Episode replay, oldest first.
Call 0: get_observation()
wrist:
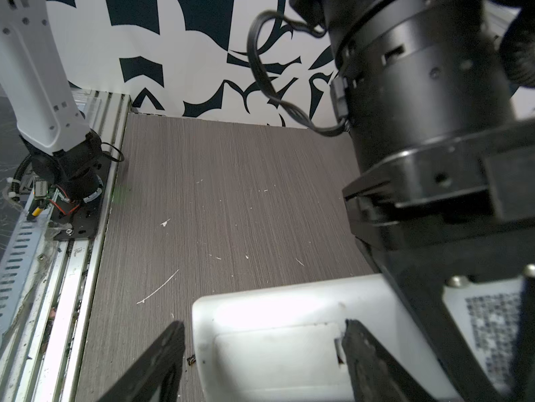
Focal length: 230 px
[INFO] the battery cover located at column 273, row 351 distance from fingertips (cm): 1.4
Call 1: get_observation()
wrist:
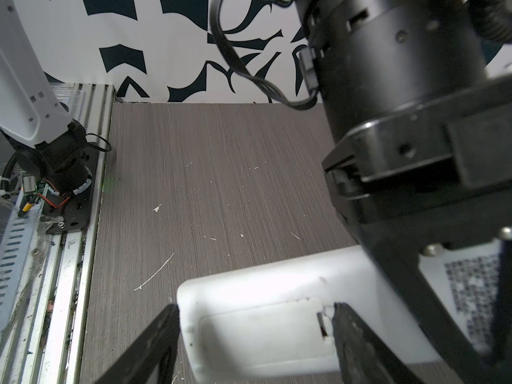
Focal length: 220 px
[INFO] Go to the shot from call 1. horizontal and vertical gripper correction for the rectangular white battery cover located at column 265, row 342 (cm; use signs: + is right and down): 0.4, 1.6
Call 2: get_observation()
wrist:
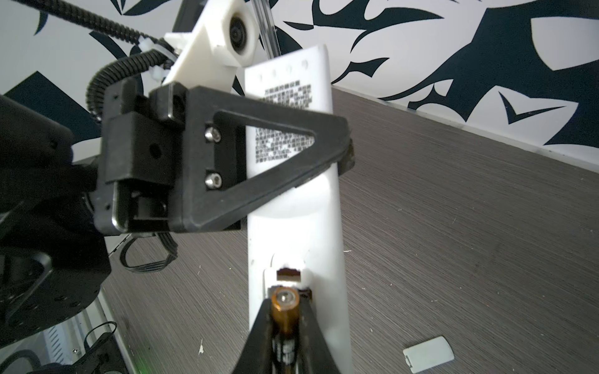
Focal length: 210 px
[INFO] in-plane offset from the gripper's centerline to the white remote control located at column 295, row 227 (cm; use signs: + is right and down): 0.5, -2.8
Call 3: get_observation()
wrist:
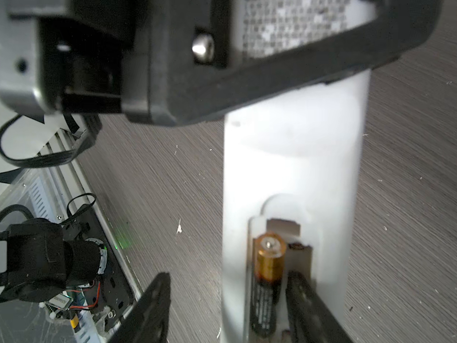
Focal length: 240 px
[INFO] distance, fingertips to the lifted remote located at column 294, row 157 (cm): 5.3
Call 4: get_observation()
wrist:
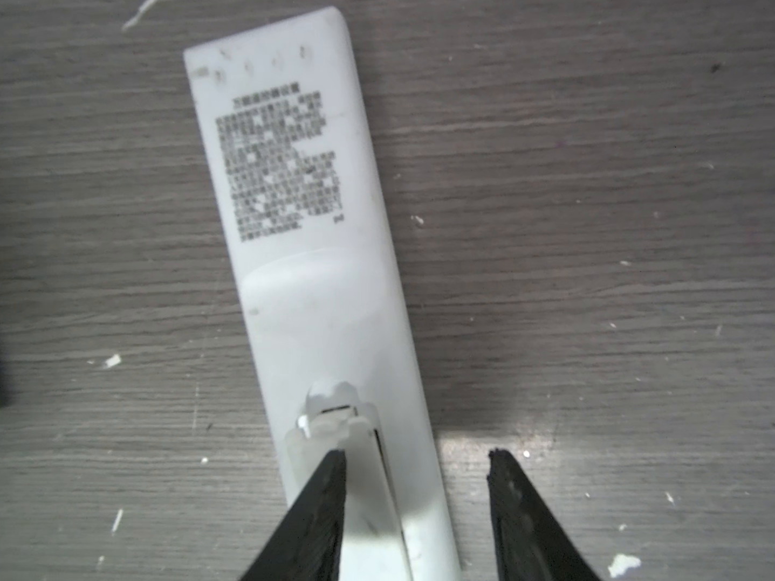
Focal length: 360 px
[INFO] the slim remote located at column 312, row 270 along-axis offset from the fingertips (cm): 3.2
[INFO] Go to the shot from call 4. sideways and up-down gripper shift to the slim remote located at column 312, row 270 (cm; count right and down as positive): -3.0, -3.8
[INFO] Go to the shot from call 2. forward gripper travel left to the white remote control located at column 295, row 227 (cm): 1.9
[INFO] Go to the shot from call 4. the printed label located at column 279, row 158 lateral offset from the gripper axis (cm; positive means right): -3.9
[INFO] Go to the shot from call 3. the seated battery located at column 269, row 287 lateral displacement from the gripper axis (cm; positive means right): 1.5
